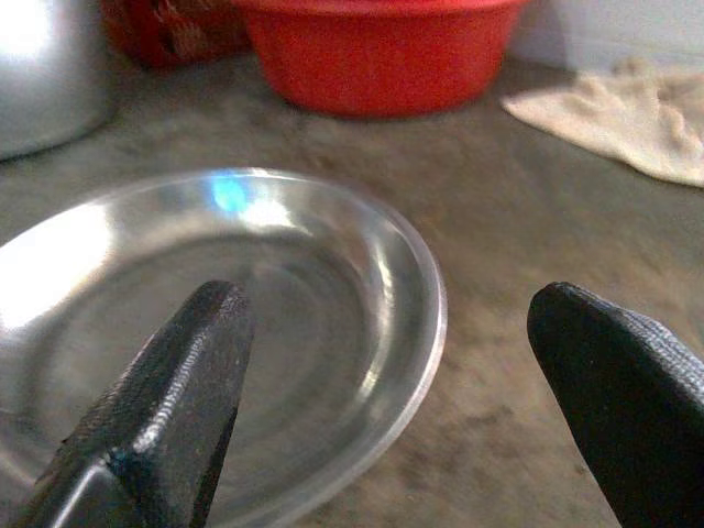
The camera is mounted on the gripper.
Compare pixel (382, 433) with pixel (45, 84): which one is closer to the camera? That's pixel (382, 433).
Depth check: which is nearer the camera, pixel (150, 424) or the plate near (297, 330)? Pretty sure it's pixel (150, 424).
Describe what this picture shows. A gripper with two dark fingers is held over a grey-brown surface with a shiny metal plate, and a red tub, a metal container and a pale cloth are behind it.
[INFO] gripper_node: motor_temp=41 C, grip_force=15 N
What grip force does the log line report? 15 N
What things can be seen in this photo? Metal plate, red tub, cloth, metal container, gripper fingers
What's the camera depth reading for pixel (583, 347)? Looks like 0.081 metres.
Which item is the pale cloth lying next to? The red tub
